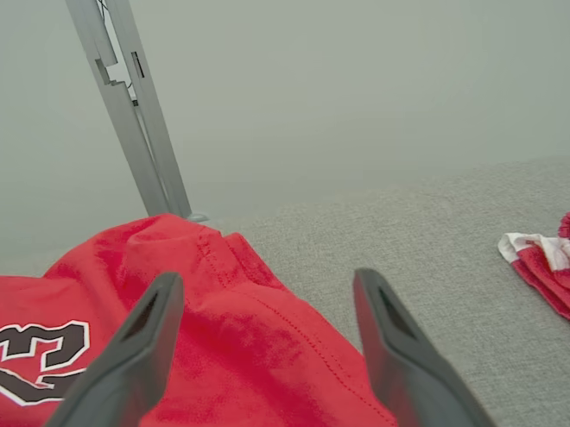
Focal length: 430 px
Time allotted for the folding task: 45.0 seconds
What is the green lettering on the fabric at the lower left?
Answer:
The lettering is black and white, not green.
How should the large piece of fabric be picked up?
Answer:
Pinch a raised fold and lift gently.
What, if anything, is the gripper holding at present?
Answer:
The gripper does not appear to be holding anything, as its two fingers are apart.
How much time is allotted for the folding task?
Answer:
45.0 seconds
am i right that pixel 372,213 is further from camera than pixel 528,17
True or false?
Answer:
false
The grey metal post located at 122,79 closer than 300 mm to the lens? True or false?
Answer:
false
